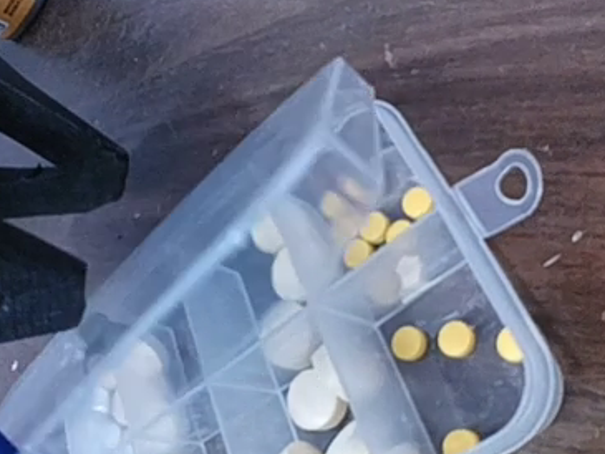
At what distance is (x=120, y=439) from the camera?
112mm

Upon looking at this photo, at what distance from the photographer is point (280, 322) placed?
99 mm

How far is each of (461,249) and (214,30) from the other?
106 millimetres

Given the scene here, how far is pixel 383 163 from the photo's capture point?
10.0cm

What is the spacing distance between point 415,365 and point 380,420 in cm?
1.2

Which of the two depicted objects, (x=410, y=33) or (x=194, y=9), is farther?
(x=194, y=9)

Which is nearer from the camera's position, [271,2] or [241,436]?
[241,436]

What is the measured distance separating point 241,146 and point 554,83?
7.2cm

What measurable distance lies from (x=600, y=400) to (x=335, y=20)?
10.0 centimetres

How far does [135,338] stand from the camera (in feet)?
0.368

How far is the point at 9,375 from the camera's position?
0.184 m

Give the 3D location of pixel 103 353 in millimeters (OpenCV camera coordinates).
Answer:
(-43, 27, 115)

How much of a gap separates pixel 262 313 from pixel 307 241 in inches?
0.63

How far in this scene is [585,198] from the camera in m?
0.084

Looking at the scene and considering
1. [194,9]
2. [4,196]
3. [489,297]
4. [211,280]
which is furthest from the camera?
[194,9]

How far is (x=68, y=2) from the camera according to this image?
9.39 inches

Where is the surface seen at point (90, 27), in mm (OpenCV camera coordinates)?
(-87, -84, 213)

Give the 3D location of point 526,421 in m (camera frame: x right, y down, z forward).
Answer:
(0.033, 0.028, 0.075)

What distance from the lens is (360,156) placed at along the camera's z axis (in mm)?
97

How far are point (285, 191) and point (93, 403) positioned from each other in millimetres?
63

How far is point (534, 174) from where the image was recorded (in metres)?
0.091

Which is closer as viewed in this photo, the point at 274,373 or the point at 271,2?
the point at 274,373

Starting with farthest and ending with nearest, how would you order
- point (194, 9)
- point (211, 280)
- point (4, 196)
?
1. point (194, 9)
2. point (4, 196)
3. point (211, 280)
